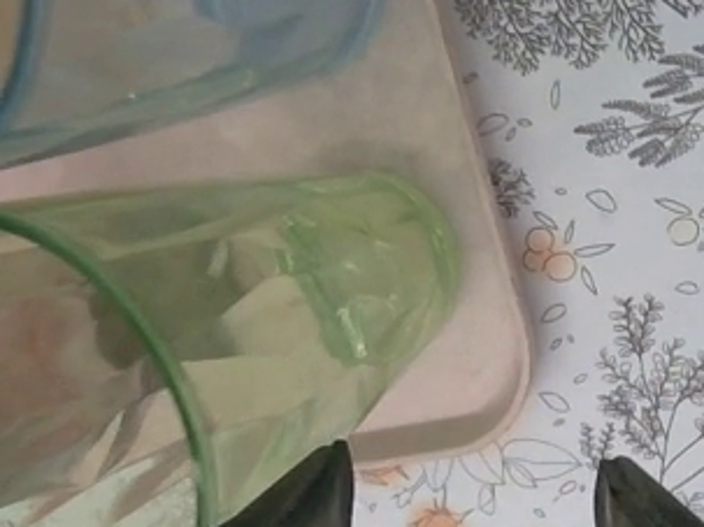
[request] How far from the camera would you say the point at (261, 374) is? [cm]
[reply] 16.9 centimetres
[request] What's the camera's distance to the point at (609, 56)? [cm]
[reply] 24.2 centimetres
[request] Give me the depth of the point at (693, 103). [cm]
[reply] 23.4 centimetres
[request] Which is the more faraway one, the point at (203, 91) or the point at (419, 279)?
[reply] The point at (419, 279)
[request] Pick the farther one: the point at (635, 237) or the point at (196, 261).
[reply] The point at (635, 237)
